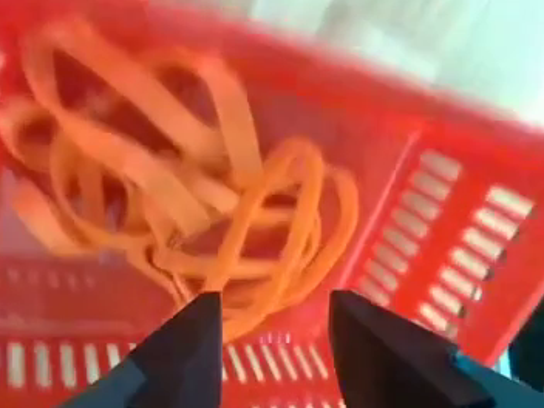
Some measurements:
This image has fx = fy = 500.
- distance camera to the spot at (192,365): 7 centimeters
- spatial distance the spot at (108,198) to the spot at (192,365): 7 centimeters
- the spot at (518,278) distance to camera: 15 centimeters
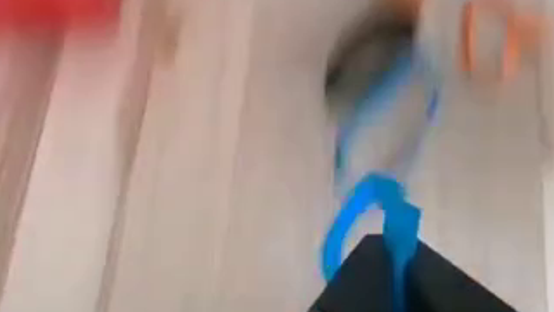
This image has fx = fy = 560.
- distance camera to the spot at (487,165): 25 centimeters
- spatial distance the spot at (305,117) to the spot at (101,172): 10 centimeters
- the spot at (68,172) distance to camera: 27 centimeters
